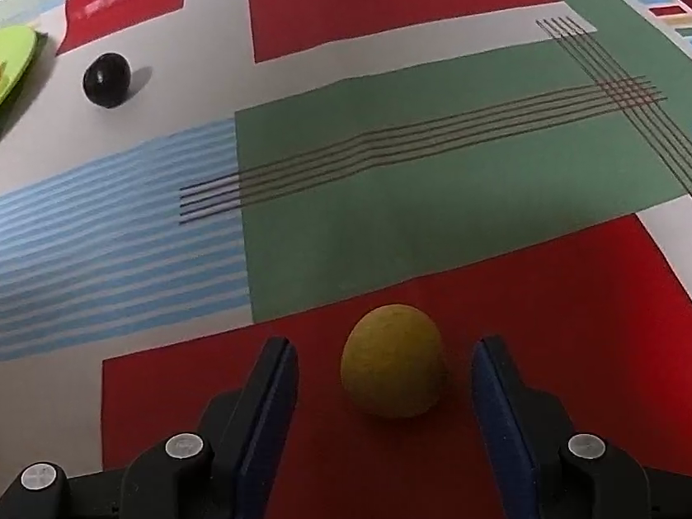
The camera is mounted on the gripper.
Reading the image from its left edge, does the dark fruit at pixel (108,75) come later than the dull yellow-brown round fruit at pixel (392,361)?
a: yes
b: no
b
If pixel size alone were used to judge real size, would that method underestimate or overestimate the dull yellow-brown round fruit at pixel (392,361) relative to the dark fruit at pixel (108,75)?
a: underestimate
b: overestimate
b
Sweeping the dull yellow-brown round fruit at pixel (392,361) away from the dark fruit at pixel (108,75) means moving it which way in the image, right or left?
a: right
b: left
a
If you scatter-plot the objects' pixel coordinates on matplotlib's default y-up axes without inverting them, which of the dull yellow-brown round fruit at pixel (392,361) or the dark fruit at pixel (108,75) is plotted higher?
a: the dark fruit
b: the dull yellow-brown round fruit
b
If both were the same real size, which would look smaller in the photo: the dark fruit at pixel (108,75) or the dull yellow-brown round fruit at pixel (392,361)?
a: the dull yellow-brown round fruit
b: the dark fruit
b
